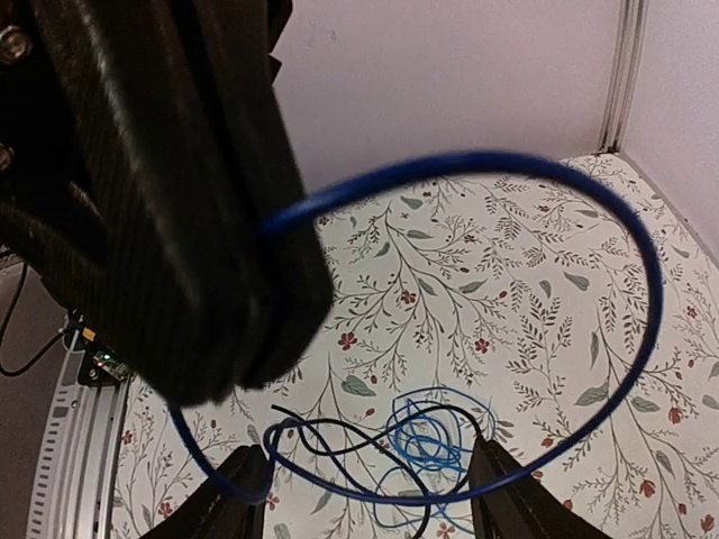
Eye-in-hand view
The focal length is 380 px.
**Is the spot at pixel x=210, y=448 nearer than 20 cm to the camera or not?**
nope

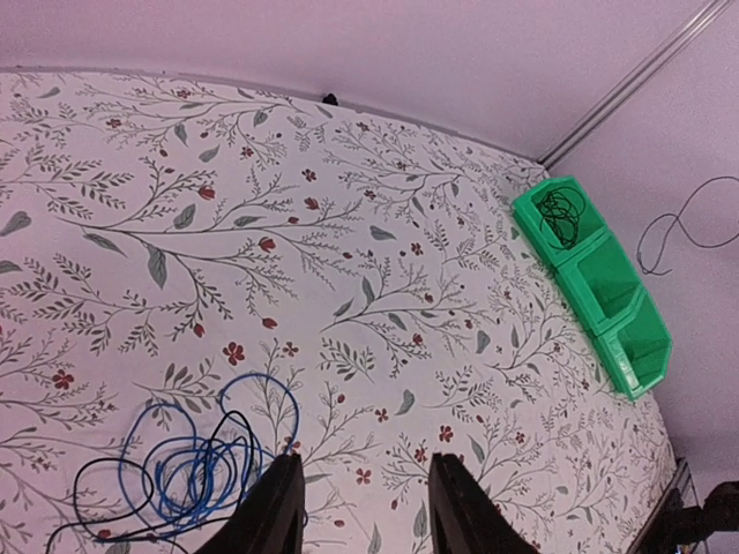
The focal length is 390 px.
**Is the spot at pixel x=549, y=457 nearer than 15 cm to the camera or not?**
nope

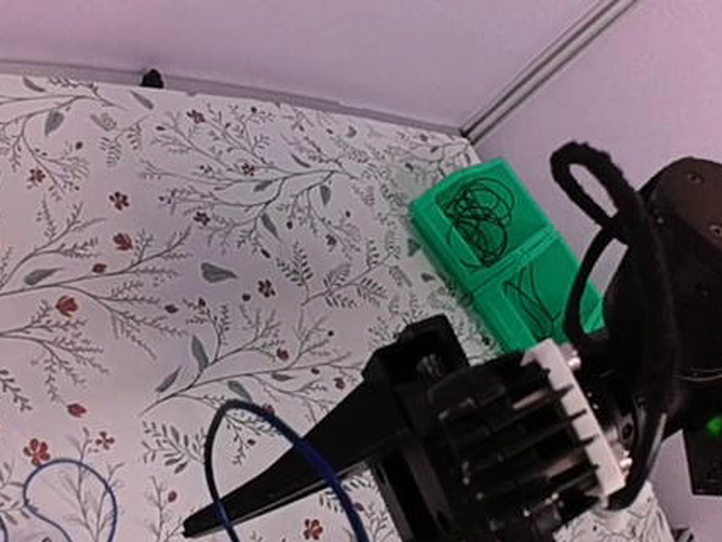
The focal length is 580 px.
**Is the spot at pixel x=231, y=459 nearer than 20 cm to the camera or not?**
nope

